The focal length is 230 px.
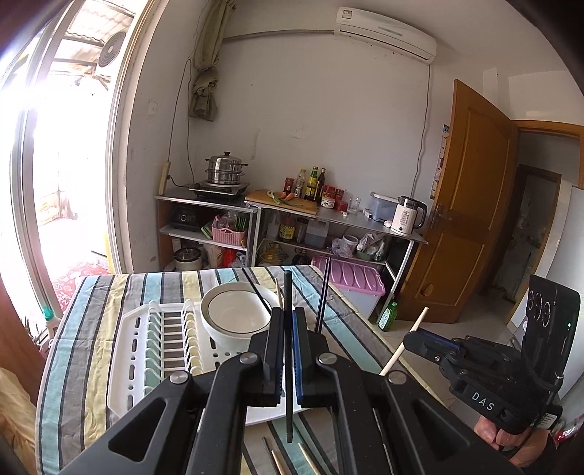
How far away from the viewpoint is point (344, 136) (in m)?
1.484

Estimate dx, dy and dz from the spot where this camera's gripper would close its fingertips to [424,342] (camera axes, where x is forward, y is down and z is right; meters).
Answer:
(0.027, 0.039, 0.117)

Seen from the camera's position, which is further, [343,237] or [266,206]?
[343,237]

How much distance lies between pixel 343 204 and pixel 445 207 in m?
0.760

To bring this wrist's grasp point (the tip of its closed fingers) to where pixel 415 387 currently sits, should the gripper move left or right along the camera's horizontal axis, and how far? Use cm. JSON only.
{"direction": "right", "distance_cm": 4.2}

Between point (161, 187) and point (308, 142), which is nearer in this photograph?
point (161, 187)

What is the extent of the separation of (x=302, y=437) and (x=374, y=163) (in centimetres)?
173.2

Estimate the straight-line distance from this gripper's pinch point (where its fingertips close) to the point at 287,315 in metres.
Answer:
0.014

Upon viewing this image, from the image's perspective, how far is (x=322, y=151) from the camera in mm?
1555

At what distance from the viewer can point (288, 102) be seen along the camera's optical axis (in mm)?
1424

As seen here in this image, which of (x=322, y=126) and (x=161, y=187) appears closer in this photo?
(x=161, y=187)

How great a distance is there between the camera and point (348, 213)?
1.509 m

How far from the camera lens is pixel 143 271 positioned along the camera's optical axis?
136.2cm

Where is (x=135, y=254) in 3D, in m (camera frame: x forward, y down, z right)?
(1.238, -0.010, -1.025)

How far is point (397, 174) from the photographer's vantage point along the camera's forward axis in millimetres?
1544

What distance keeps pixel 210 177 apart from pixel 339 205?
94.1cm

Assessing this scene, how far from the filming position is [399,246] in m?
1.557

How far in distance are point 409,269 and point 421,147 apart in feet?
3.244

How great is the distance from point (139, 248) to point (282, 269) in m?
1.143

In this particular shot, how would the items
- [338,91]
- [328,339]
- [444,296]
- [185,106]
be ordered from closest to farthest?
[328,339] < [185,106] < [338,91] < [444,296]

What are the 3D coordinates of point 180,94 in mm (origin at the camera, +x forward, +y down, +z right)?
(1121, -1120, -757)

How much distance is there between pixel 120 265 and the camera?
3.884ft

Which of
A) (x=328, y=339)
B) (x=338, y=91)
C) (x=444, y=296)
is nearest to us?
(x=328, y=339)

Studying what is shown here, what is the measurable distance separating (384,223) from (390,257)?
0.373m

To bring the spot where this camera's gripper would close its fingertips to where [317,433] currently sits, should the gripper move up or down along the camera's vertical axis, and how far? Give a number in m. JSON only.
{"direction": "down", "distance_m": 0.237}

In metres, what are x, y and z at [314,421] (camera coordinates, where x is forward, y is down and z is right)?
(0.283, 0.260, 0.040)

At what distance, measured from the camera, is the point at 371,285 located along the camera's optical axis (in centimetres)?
147.1
